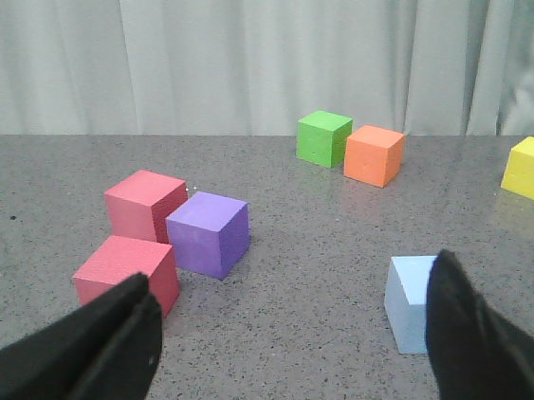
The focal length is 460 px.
is the purple cube over 45 mm wide
Return a boolean. True
